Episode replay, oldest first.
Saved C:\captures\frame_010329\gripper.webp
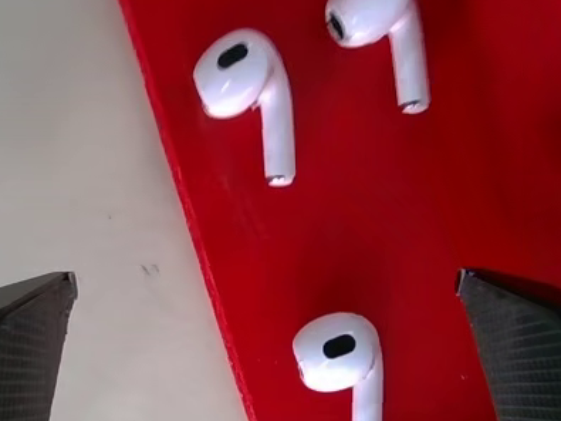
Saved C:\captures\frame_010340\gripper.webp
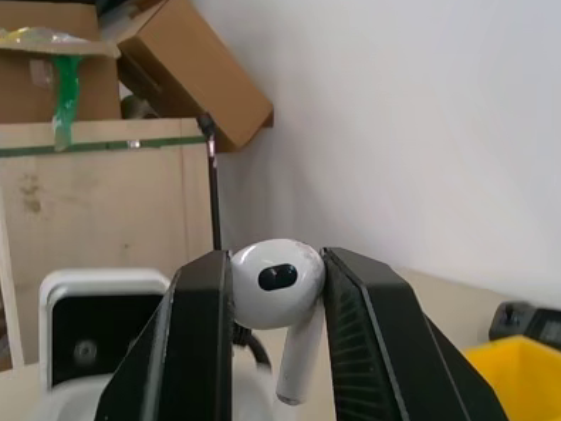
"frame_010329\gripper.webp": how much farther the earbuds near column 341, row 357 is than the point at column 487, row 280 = 24 millimetres
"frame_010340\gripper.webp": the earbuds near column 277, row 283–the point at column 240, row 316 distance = 9 millimetres
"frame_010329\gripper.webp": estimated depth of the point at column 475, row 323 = 100 millimetres
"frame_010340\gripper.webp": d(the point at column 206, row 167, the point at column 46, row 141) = 329 millimetres
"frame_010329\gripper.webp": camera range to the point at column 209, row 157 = 134 millimetres
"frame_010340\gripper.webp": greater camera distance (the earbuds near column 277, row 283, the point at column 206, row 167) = the point at column 206, row 167
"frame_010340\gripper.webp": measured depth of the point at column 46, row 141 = 985 millimetres
